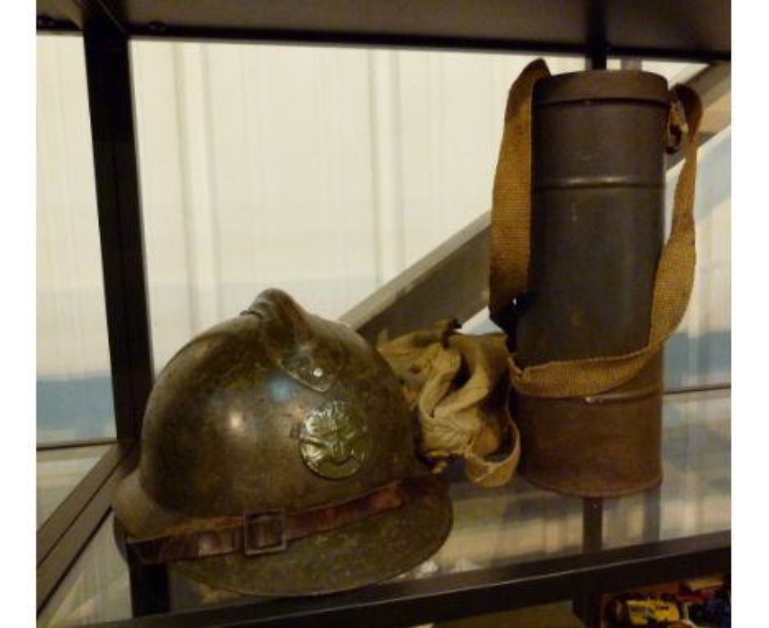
Operator: Give me the range from the camera to the cylindrical metal container at (595, 275). I need it in centimetres.
Robot: 69.8 centimeters
Operator: If you measured the cylindrical metal container at (595, 275) with a tape, what would you get along its longest side? I need it in centimetres.
Robot: 31.3 centimeters
Operator: Need to know how long the canister lid at (602, 86) is before moving on. I need it in centimetres.
Robot: 9.4 centimeters
Operator: Am I right that the french military helmet at (281, 461) is wider than 13 centimeters?
Robot: yes
Operator: How wide is the helmet badge at (334, 439), so I know how far to open the claw? I need it in centimetres.
Robot: 5.4 centimeters
Operator: What's the distance from my viewpoint to the canister lid at (602, 86)? I need it in centimetres.
Robot: 67.4 centimeters
